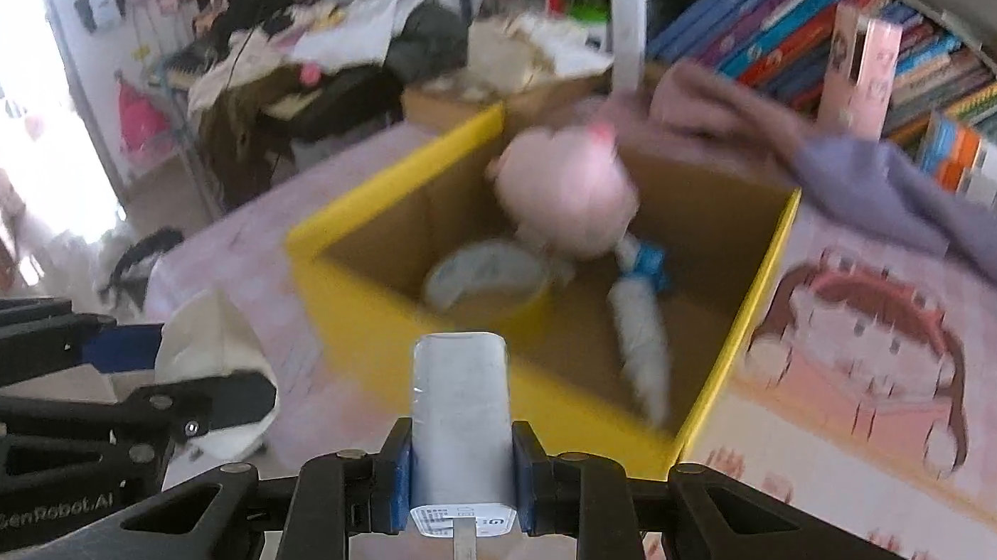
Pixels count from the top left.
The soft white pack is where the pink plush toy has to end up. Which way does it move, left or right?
Left.
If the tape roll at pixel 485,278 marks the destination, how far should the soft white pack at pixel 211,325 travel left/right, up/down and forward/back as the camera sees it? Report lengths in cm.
Right by 9.9cm, up by 2.7cm and forward by 24.5cm.
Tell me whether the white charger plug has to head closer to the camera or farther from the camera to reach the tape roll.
Farther.
